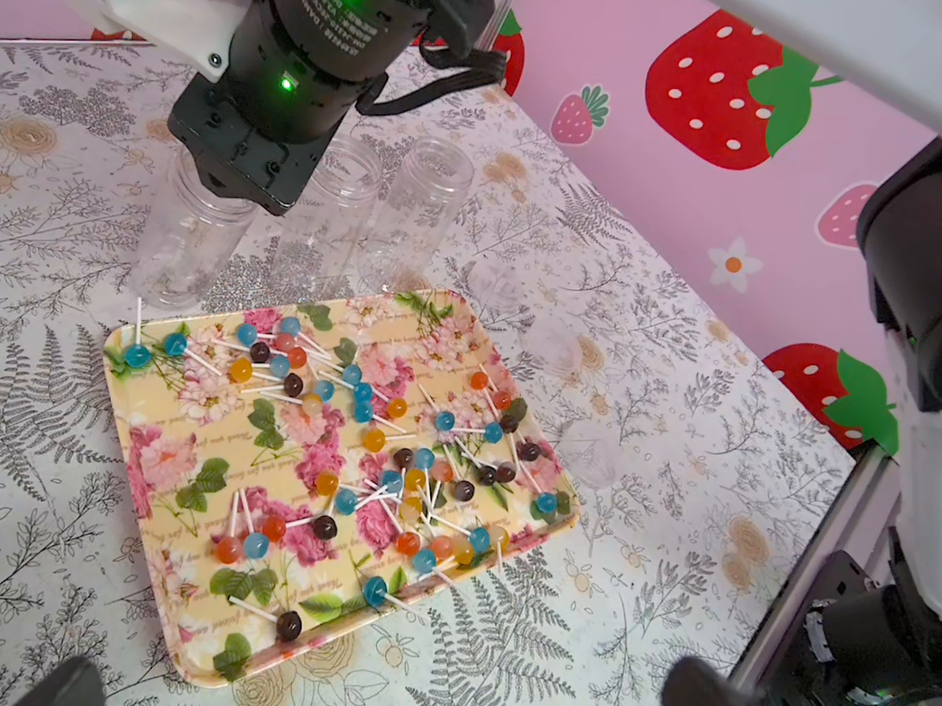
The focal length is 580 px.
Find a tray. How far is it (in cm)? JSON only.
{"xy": [179, 583], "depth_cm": 30.8}
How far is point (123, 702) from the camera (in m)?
0.274
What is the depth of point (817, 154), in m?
0.615
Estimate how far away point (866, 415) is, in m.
0.643
